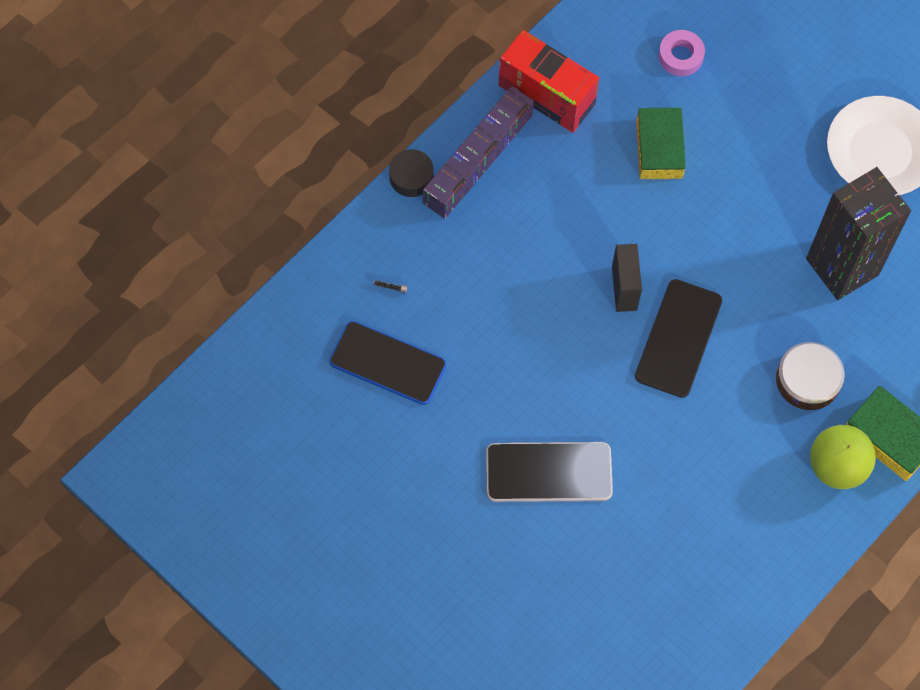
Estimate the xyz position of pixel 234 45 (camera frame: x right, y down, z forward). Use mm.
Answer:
(-390, -517, 3638)

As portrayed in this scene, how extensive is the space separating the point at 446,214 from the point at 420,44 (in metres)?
0.887

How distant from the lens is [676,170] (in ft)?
9.301

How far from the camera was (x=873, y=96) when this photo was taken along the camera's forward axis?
113.68 inches

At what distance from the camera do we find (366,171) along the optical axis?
11.663 feet

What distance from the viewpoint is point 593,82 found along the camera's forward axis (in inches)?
111.13

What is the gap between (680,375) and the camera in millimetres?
2751

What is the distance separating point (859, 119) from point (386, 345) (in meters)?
0.725

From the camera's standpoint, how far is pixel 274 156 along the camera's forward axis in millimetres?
3563

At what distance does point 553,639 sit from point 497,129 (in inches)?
27.20

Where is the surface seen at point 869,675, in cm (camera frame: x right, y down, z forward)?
(63.2, 51.0, 325.6)

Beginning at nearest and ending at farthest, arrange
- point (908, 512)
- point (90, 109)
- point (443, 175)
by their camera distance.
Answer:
point (443, 175), point (908, 512), point (90, 109)

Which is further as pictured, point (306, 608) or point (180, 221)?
point (180, 221)

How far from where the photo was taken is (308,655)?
262.2cm

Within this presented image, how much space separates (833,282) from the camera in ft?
9.108

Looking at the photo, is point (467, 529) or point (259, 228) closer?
point (467, 529)

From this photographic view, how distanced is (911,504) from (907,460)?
0.697 meters

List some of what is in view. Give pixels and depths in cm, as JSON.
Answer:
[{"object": "bolt", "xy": [392, 287], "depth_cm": 279.1}, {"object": "sponge", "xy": [890, 431], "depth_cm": 269.5}]
